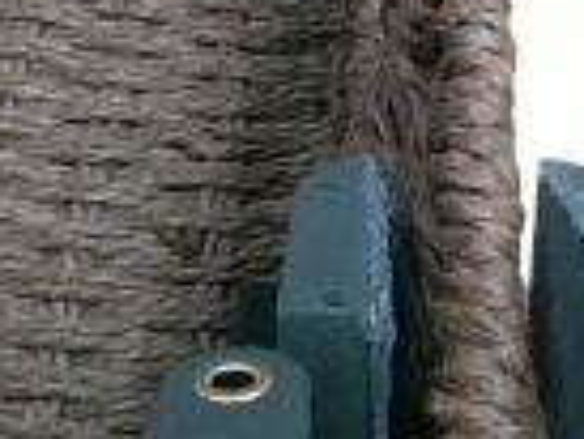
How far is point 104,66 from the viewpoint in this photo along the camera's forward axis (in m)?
0.246

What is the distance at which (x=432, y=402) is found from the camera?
0.268 ft

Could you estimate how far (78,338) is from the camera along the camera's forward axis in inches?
8.16

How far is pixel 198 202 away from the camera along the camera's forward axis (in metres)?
0.226

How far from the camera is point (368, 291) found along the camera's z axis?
0.261 feet

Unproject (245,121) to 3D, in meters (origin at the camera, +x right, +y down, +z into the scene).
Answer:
(-0.011, -0.025, 0.239)

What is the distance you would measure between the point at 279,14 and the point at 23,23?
0.223 ft

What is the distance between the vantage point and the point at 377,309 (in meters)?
0.079

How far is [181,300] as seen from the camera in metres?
0.213

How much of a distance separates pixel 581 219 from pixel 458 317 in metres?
0.017

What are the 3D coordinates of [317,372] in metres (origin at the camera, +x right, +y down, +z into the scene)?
(0.002, 0.013, 0.078)

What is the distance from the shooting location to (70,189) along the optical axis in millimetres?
227

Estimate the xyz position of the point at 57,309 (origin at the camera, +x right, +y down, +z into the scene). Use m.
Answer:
(-0.051, 0.019, 0.211)

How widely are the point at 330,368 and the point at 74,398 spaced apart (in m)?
0.135

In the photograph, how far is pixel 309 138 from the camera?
0.236 m

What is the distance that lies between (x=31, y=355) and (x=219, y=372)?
142mm
